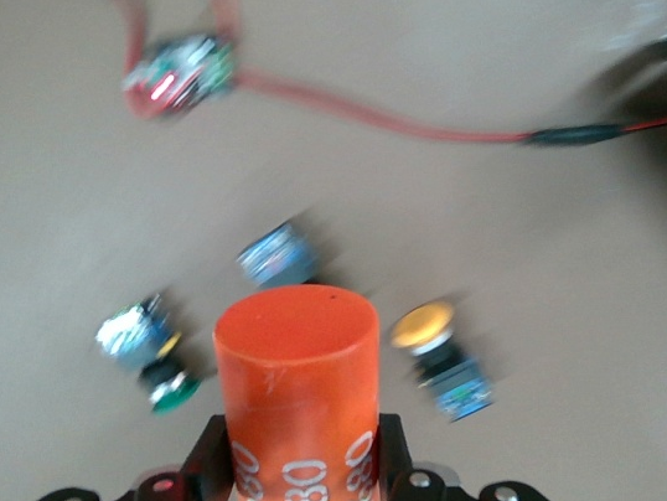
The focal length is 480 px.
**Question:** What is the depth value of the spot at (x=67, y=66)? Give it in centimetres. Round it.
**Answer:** about 32 centimetres

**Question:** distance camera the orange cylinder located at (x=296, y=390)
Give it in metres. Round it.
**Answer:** about 0.11 metres

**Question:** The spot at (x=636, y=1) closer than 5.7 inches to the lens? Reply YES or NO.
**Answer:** NO

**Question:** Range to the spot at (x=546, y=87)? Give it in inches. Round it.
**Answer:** about 12 inches

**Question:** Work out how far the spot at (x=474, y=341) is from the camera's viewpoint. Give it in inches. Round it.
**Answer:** about 14 inches

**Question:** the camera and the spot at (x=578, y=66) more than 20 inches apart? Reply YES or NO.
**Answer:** NO

